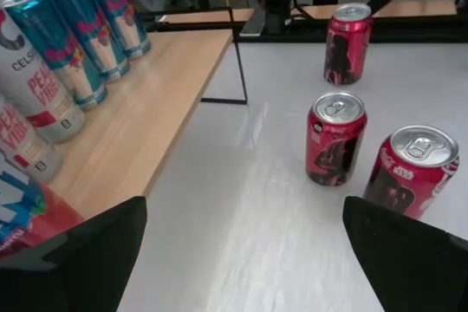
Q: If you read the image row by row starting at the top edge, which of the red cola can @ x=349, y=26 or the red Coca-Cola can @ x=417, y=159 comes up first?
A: the red cola can
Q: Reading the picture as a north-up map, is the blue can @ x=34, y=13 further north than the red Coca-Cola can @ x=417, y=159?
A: yes
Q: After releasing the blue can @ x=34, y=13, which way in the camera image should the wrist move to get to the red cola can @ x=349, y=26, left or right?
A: right
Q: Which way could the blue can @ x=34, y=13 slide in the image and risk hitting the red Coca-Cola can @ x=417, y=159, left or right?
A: right
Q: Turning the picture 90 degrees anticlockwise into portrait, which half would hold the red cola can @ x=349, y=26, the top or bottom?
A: top
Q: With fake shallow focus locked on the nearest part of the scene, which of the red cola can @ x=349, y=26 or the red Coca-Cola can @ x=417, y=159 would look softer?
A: the red cola can
